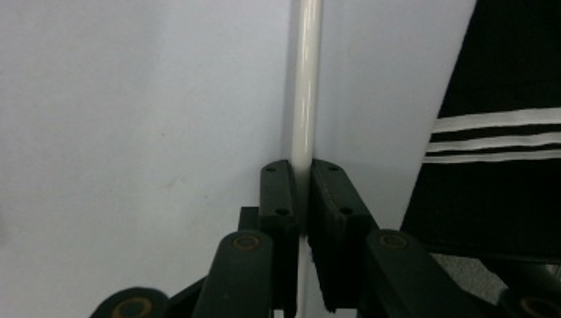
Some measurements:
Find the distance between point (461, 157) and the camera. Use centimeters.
20 centimeters.
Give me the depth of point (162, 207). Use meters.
0.10 meters.
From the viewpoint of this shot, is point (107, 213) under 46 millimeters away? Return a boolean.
False
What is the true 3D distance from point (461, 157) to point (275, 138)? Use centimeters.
15 centimeters.
